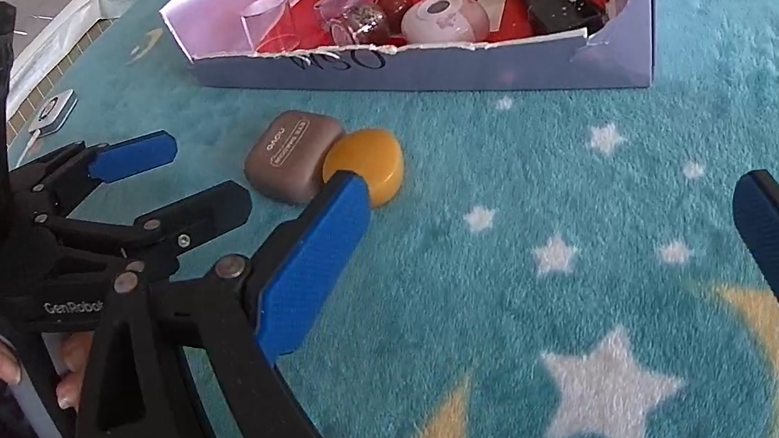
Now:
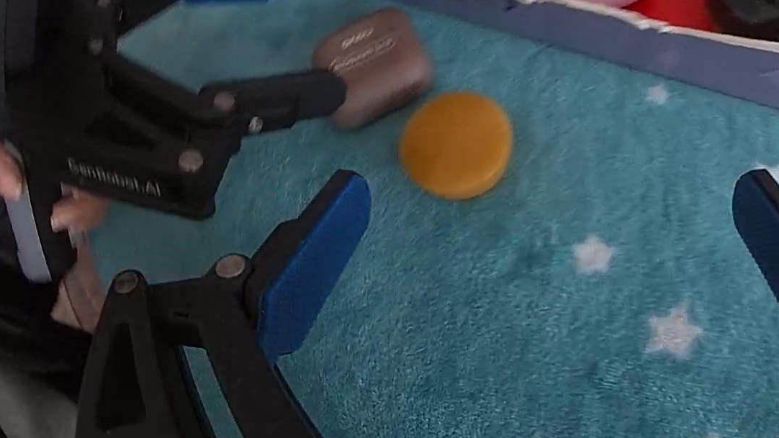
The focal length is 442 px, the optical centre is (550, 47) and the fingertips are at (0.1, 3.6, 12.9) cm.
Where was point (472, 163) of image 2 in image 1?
[376, 172]
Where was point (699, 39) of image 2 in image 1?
[514, 46]
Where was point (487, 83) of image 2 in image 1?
[379, 125]
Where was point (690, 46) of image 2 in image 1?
[515, 57]
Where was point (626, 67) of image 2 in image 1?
[478, 91]
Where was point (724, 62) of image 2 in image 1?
[543, 62]
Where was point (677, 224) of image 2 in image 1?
[536, 182]
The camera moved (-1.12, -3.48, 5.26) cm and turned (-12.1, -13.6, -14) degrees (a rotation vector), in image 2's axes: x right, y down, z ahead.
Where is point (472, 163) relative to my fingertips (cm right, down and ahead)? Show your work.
Match in image 1: (376, 172)
Lens distortion: large, but it mostly cancels out here
With the camera's turn undone = (376, 172) rotated by (12.1, 13.6, 14) degrees = (480, 42)
Disparity in y = 42 - 163 = -121 px
Pixels from centre = 42 - 47 = -5 px
Depth = (focal length * move down - pixels from centre * move ahead) / disparity = (442 * (-3.48) - (-5) * 5.26) / (-121) = (-1538.16 - (-26.3)) / (-121) = -1511.86 / (-121) = 12.5 cm
Right of the camera ~ -2.3 cm
Down from the camera ~ 3.4 cm
Offset = (right, down, depth) - fingertips = (-2.3, 3.4, 12.5) - (0.1, 3.6, 12.9) = (-2.4, -0.2, -0.4) cm
Between the fingers? maybe
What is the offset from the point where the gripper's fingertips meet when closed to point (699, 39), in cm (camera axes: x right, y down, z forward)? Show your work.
Match in image 1: (514, 46)
Lens distortion: small
With the camera's turn undone = (514, 46) rotated by (12.1, 13.6, 14) degrees = (632, -45)
Disparity in y = -45 - 39 = -84 px
Pixels from centre = -45 - 47 = -92 px
Depth = (focal length * move down - pixels from centre * move ahead) / disparity = (442 * (-3.48) - (-92) * 5.26) / (-84) = (-1538.16 - (-483.92)) / (-84) = -1054.24 / (-84) = 12.6 cm
Right of the camera ~ 4.4 cm
Down from the camera ~ -0.3 cm
Offset = (right, down, depth) - fingertips = (4.4, -0.3, 12.6) - (0.1, 3.6, 12.9) = (4.3, -3.9, -0.3) cm
Between the fingers? no
